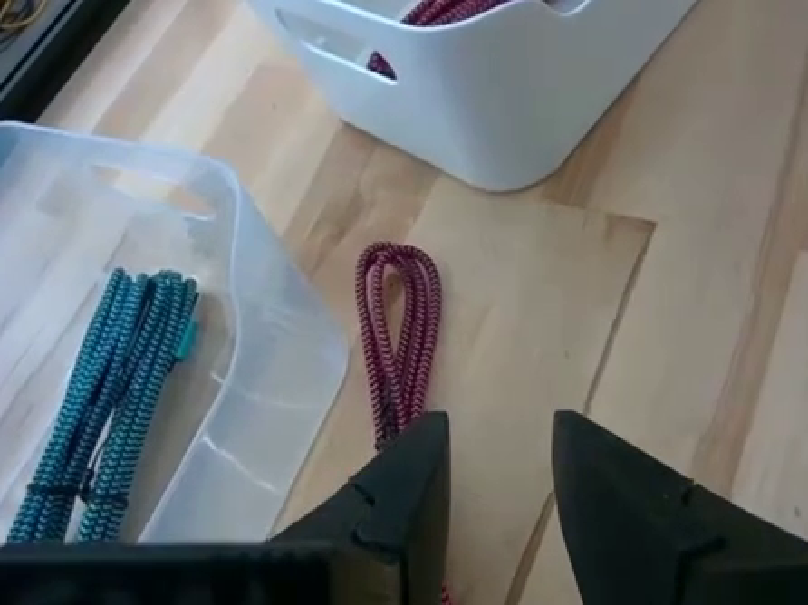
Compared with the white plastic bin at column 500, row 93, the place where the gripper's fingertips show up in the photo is lower.
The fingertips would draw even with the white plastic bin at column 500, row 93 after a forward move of 9.5 cm.
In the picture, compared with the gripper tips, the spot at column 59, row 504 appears lower.
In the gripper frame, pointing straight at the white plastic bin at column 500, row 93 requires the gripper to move up.
